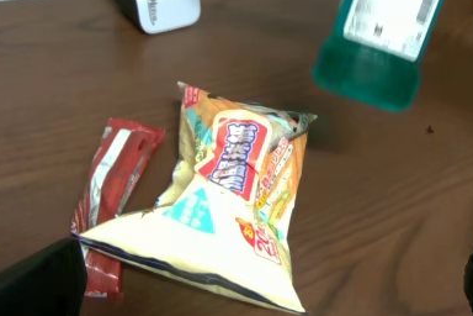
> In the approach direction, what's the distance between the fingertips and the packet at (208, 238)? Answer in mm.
107 millimetres
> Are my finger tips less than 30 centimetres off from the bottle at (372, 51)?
yes
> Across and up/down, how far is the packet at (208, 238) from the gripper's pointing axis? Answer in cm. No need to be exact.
4 centimetres left and 9 centimetres down
